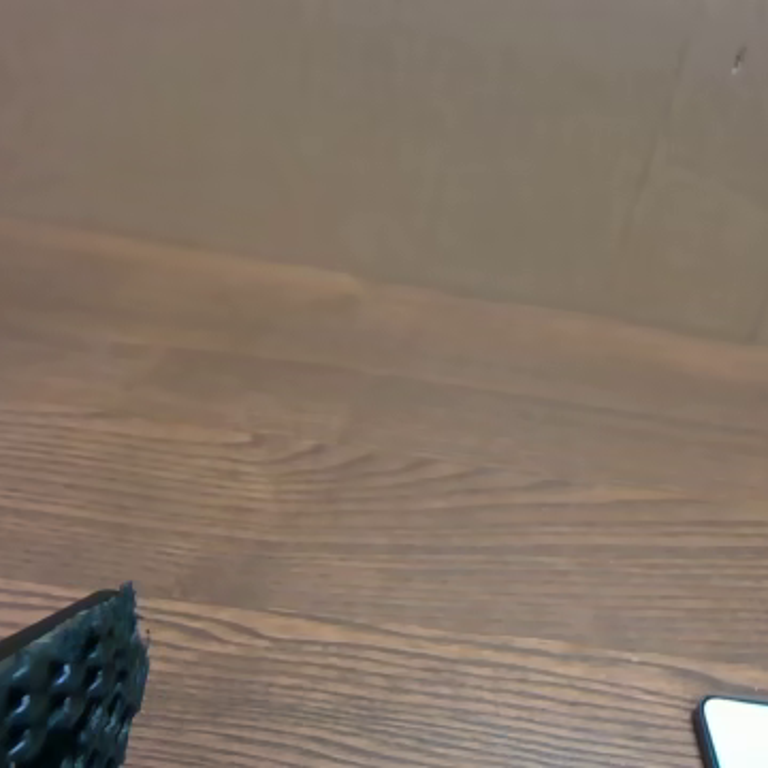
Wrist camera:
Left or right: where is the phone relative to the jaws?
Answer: Right, no doubt.
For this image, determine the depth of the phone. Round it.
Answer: Roughly 28 centimeters.
